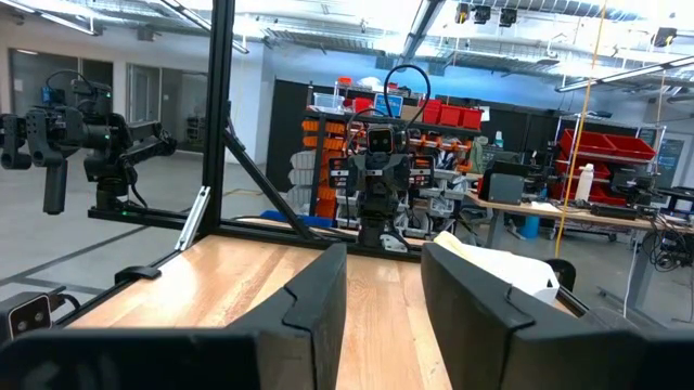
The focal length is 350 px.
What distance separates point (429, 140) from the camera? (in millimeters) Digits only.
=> 2363
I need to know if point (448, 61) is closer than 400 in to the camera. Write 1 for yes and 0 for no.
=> 1
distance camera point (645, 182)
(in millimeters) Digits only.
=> 3003
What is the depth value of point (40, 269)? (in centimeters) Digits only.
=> 231.0
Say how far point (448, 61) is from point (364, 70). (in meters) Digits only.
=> 1.205
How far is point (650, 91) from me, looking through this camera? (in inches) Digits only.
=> 191.4
